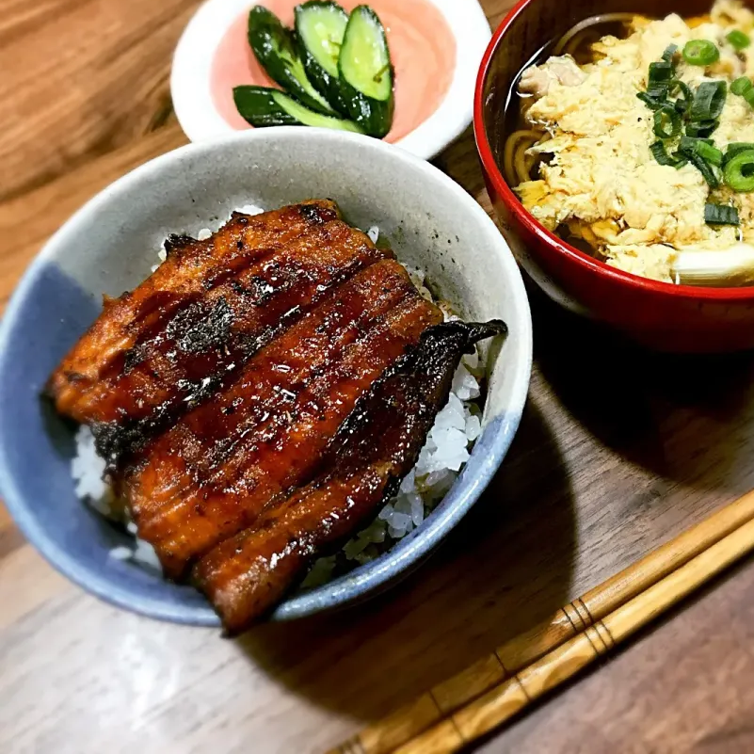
Query: Edge to edge, how wide is the white rice @ (391, 516)? Report lengths in centimeters. Reply in plain English.
Result: In reality, the white rice @ (391, 516) is 9.9 cm wide.
Query: Which of the grilled eel fillet @ (202, 316) or the sliced cucumber @ (366, 72) is the shorter distance from the camera? Reply in plain English.
Result: The nearer to the camera, of the grilled eel fillet @ (202, 316) and the sliced cucumber @ (366, 72), is the grilled eel fillet.
Query: Measure the width of the grilled eel fillet @ (202, 316) from the image. Report lengths in centimeters. Reply in plain English.
Result: From the image, the width of the grilled eel fillet @ (202, 316) is estimated at 3.7 cm.
